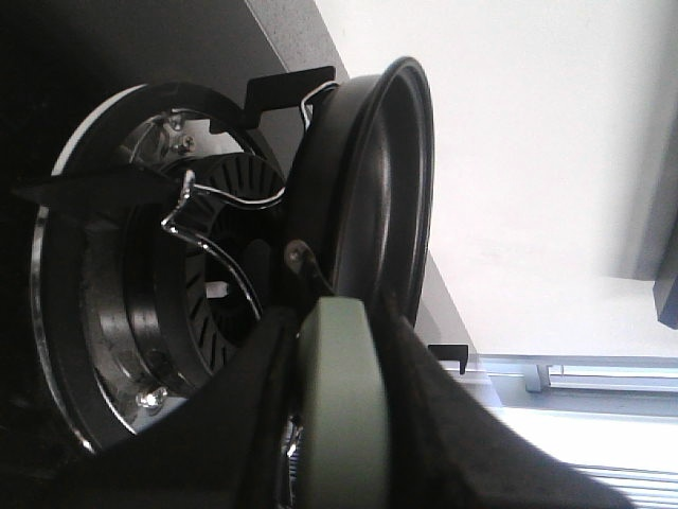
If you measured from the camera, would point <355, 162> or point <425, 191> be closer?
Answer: point <355, 162>
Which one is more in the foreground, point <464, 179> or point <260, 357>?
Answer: point <260, 357>
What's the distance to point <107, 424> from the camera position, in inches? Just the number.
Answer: 7.3
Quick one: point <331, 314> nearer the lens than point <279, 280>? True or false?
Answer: true
